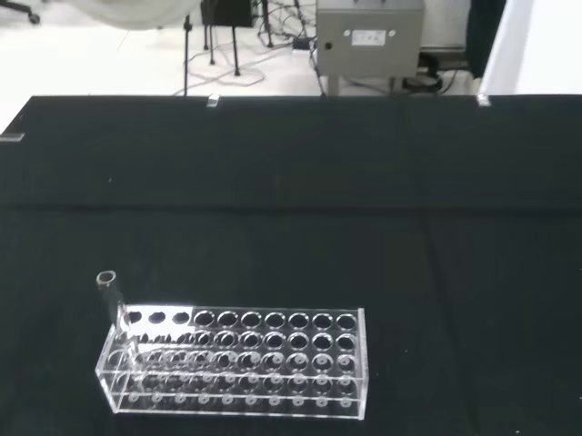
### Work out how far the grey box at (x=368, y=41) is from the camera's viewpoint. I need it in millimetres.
The grey box at (x=368, y=41) sits about 2267 millimetres away.

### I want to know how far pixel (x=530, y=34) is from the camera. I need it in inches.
64.4 inches from the camera.

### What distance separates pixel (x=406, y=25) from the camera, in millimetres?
Approximately 2234 millimetres.

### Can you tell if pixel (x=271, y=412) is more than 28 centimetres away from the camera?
yes

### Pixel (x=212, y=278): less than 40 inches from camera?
yes

